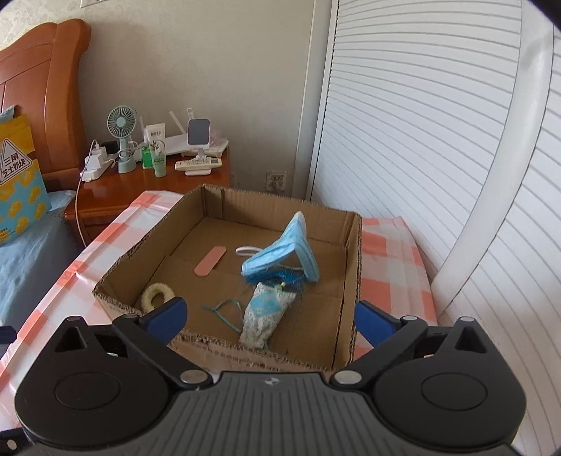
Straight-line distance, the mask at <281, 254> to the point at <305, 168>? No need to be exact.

Just about 83 cm.

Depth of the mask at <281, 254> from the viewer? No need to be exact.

Approximately 28 cm.

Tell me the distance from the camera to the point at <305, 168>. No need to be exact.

About 104 cm.

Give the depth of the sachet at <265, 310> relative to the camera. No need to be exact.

Approximately 26 cm.

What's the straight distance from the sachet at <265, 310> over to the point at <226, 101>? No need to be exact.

Just about 83 cm.

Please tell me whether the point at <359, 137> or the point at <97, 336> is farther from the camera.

The point at <359, 137> is further away.

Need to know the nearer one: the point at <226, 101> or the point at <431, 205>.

The point at <431, 205> is the nearer one.

